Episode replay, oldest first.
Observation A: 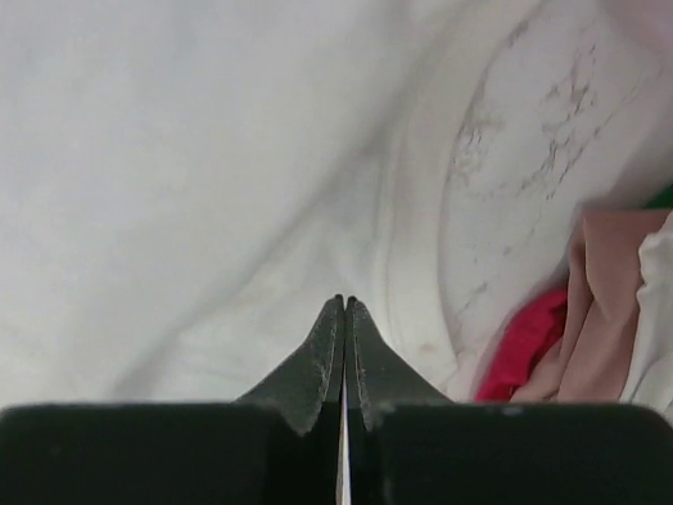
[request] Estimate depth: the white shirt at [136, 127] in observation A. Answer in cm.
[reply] approx. 15.5 cm
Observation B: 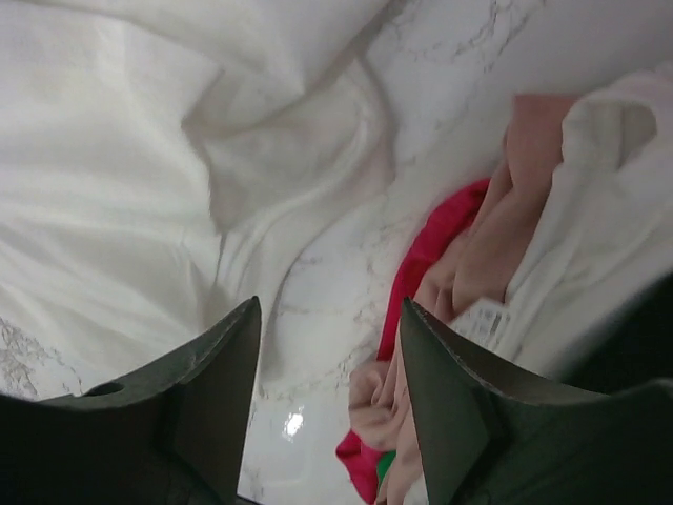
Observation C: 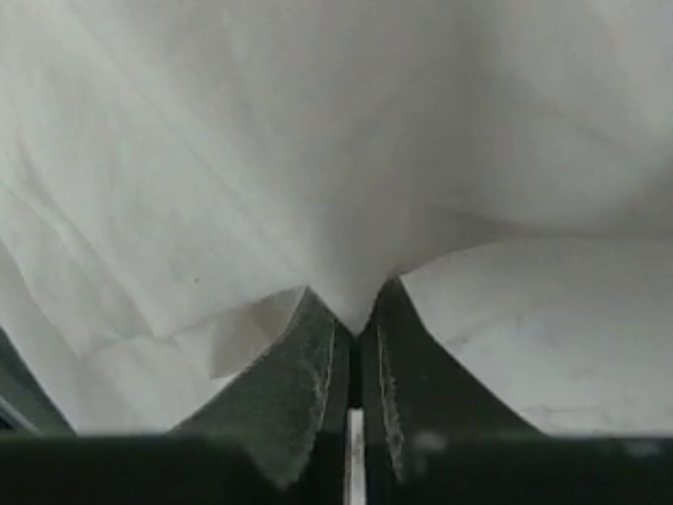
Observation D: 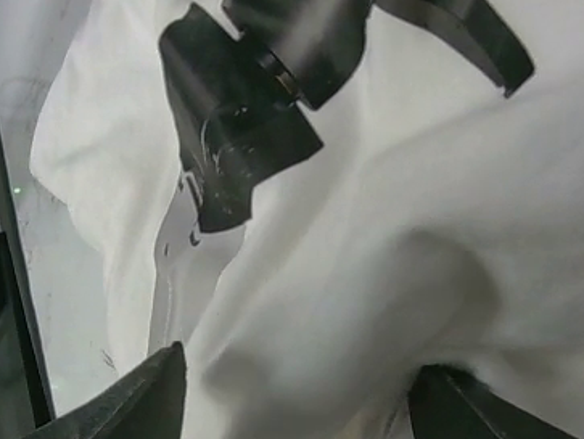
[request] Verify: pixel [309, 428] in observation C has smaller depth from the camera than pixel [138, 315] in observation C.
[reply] yes
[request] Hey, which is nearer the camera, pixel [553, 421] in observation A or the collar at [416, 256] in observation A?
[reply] pixel [553, 421] in observation A
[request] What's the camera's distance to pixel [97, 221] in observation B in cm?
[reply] approx. 21.4 cm
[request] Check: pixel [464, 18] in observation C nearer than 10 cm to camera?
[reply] no
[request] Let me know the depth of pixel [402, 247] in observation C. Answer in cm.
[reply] approx. 17.5 cm
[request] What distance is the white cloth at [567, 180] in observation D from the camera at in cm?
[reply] approx. 10.3 cm
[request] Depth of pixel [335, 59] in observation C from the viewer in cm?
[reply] approx. 15.4 cm
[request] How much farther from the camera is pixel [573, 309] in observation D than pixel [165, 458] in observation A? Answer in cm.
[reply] 7.9 cm
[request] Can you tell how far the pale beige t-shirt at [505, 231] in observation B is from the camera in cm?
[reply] approx. 15.7 cm
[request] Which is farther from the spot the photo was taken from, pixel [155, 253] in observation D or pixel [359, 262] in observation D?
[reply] pixel [155, 253] in observation D
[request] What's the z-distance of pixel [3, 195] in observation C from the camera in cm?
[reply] approx. 20.2 cm
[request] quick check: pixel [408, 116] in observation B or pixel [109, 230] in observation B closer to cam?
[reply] pixel [408, 116] in observation B
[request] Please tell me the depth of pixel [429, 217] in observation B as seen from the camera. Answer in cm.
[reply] approx. 19.0 cm
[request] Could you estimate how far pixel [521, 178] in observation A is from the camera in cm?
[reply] approx. 18.9 cm
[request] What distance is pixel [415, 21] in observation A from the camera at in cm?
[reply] approx. 15.4 cm
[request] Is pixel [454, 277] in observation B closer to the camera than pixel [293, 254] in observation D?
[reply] no
